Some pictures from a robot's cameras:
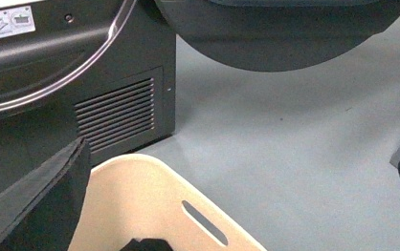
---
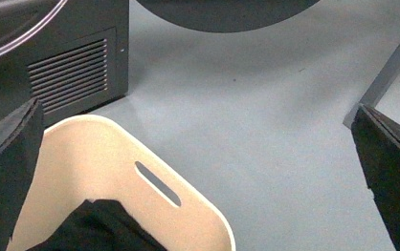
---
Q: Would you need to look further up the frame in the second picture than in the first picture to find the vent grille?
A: Yes
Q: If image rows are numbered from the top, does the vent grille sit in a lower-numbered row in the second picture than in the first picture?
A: Yes
